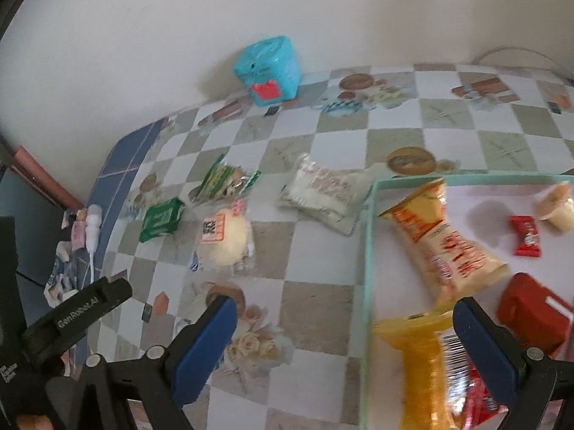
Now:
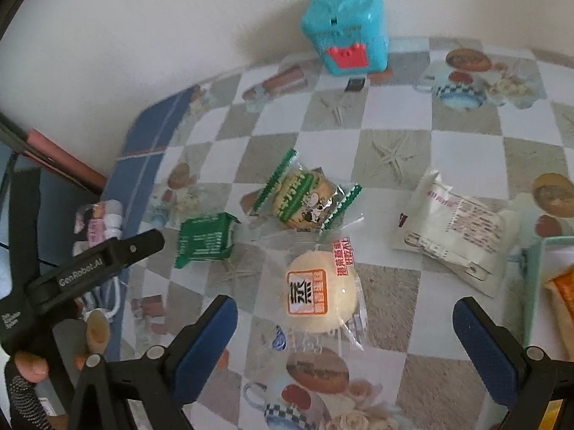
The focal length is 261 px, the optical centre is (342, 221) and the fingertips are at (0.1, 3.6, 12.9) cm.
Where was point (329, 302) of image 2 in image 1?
[225, 232]
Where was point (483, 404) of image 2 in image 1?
[350, 326]
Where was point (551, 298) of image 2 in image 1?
[395, 228]
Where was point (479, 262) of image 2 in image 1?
[329, 206]
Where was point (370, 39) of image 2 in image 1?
[277, 76]
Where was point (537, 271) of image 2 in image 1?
[370, 204]
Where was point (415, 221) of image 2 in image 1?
[288, 186]
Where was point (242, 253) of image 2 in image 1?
[185, 227]
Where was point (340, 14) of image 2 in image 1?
[258, 59]
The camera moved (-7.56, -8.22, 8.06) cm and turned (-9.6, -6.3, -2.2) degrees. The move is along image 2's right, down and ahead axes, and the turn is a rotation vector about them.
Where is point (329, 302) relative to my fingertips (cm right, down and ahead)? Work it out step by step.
Same point in image 1: (225, 232)
Lens distortion: small
Corrected for the turn = (225, 232) rotated by (9.6, 6.3, 2.2) degrees = (258, 185)
Disparity in y = 185 − 302 = -117 px
Pixels from centre = 185 − 221 = -36 px
Depth = (focal length × move down − pixels from centre × move ahead) / disparity = (261 × (-8.22) − (-36) × 8.06) / (-117) = (-2145.42 − (-290.16)) / (-117) = -1855.26 / (-117) = 15.9 cm
Right of the camera ≈ -0.8 cm
Down from the camera ≈ 5.2 cm
From the fingertips = (right, down, depth) − fingertips = (-0.8, 5.2, 15.9) − (0.1, 3.6, 12.9) = (-0.9, 1.6, 3.0) cm
If I closed now, would that point be between the fingertips? no
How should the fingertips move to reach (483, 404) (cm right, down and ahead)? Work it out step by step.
Same point in image 1: (350, 326)
Lens distortion: too large to triangulate
Estimated depth ≈ 13.5 cm
Right of the camera ≈ 10.4 cm
Down from the camera ≈ 13.6 cm
From the fingertips = (right, down, depth) − fingertips = (10.4, 13.6, 13.5) − (0.1, 3.6, 12.9) = (10.3, 10.0, 0.6) cm
If I closed now, would that point be between the fingertips? no
